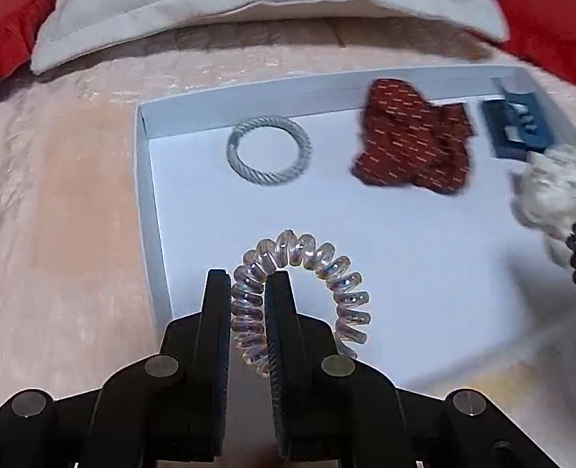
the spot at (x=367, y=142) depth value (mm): 262
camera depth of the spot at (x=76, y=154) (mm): 265
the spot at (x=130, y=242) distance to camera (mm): 238
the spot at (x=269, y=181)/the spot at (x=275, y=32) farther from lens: spot at (x=275, y=32)
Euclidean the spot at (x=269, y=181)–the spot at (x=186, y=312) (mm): 98
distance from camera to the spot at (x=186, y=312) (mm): 222
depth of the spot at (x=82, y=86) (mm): 299
